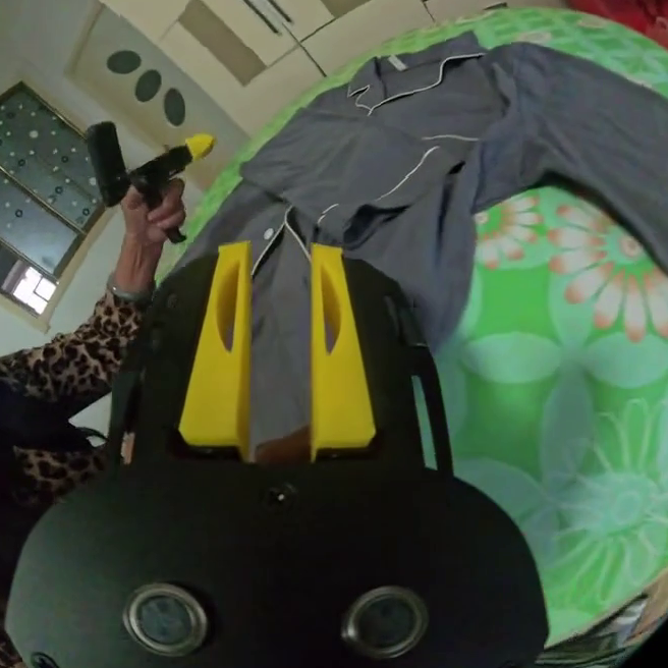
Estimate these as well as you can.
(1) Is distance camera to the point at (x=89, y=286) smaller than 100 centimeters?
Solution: no
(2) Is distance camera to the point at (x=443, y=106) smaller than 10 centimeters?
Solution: no
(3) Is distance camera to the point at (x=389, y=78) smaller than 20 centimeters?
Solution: no
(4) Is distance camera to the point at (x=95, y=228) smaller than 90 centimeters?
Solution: no
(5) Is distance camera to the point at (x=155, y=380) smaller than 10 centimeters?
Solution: yes
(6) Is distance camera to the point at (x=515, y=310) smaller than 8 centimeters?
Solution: no
